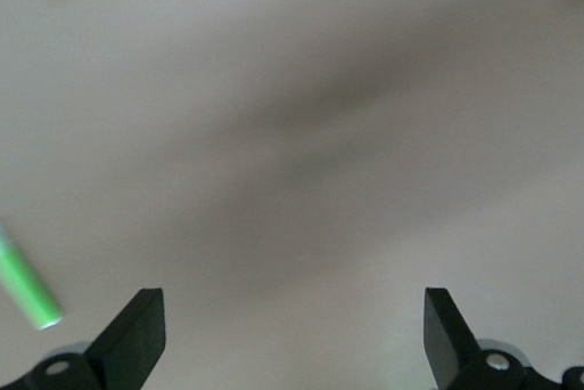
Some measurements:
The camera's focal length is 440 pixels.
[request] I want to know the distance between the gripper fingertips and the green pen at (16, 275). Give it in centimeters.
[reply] 43.2 cm
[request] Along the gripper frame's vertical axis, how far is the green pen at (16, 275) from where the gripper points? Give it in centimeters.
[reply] down by 11.3 cm
